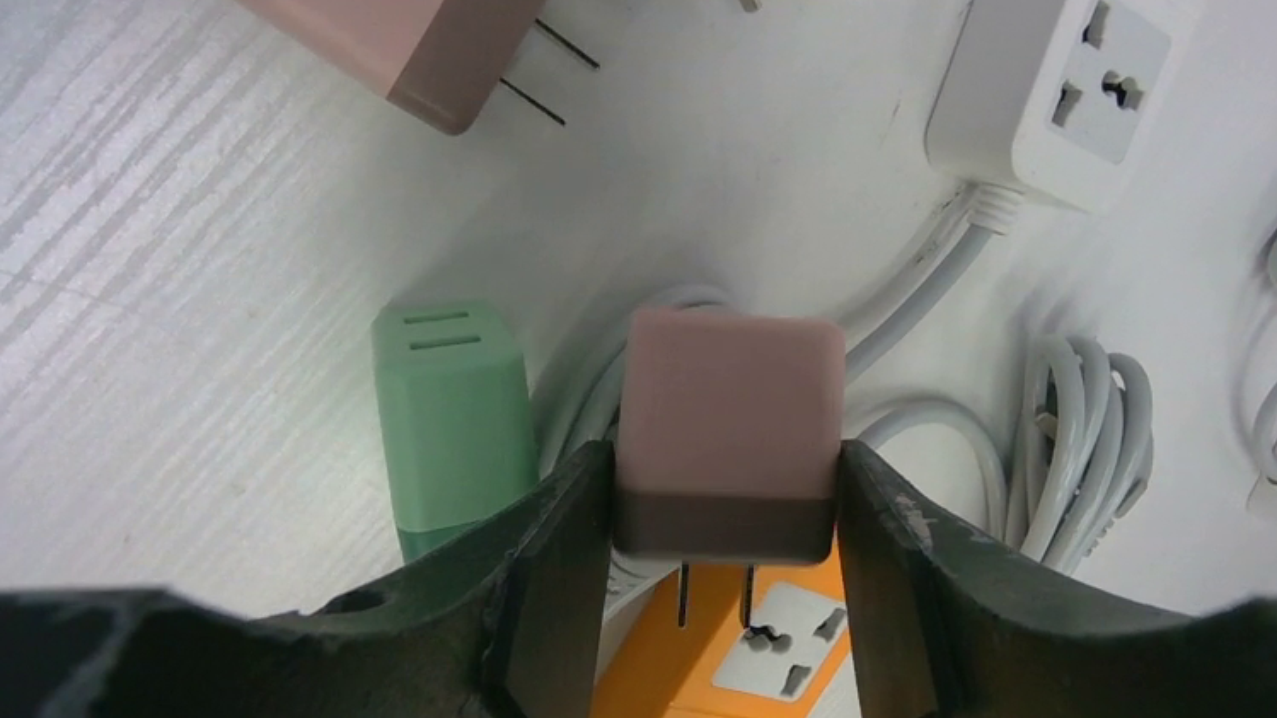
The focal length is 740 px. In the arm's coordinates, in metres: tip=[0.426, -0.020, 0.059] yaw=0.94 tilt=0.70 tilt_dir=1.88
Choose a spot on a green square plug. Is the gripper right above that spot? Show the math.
Green square plug: pixel (452, 418)
Where the gripper would land: (724, 454)
Offset right in the picture ≈ -0.049 m
Offset up in the picture ≈ 0.015 m
Picture right, in the arm's axes = (cos(yaw), sin(yaw)) = (cos(0.94), sin(0.94)) = (0.590, 0.808)
Picture up, in the arm's axes = (-sin(yaw), cos(yaw)) = (-0.808, 0.590)
Move = offset right * picture right + offset up * picture up = -0.049 * (0.590, 0.808) + 0.015 * (-0.808, 0.590) = (-0.041, -0.031) m
New position = tip + move = (0.426, -0.020) + (-0.041, -0.031) = (0.385, -0.051) m
Distance to move = sqrt((-0.041)^2 + (-0.031)^2) = 0.051 m
Lined up (within 0.02 m)? 0.051 >= 0.02, so no
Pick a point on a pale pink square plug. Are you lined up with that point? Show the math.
Pale pink square plug: pixel (728, 403)
Where the gripper would land: (724, 454)
Offset right in the picture ≈ -0.007 m
Offset up in the picture ≈ 0.018 m
Picture right, in the arm's axes = (cos(yaw), sin(yaw)) = (cos(0.94), sin(0.94)) = (0.590, 0.808)
Picture up, in the arm's axes = (-sin(yaw), cos(yaw)) = (-0.808, 0.590)
Move = offset right * picture right + offset up * picture up = -0.007 * (0.590, 0.808) + 0.018 * (-0.808, 0.590) = (-0.019, 0.005) m
New position = tip + move = (0.426, -0.020) + (-0.019, 0.005) = (0.407, -0.015) m
Distance to move = sqrt((-0.019)^2 + 0.005^2) = 0.01965 m
Lined up (within 0.02 m)? 0.01965 < 0.02, so yes
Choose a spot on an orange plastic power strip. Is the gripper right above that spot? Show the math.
Orange plastic power strip: pixel (757, 659)
Where the gripper would land: (724, 454)
Offset right in the picture ≈ 0.019 m
Offset up in the picture ≈ -0.073 m
Picture right, in the arm's axes = (cos(yaw), sin(yaw)) = (cos(0.94), sin(0.94)) = (0.590, 0.808)
Picture up, in the arm's axes = (-sin(yaw), cos(yaw)) = (-0.808, 0.590)
Move = offset right * picture right + offset up * picture up = 0.019 * (0.590, 0.808) + (-0.073) * (-0.808, 0.590) = (0.070, -0.028) m
New position = tip + move = (0.426, -0.020) + (0.070, -0.028) = (0.496, -0.048) m
Distance to move = sqrt(0.070^2 + (-0.028)^2) = 0.075 m
Lined up (within 0.02 m)? 0.075 >= 0.02, so no
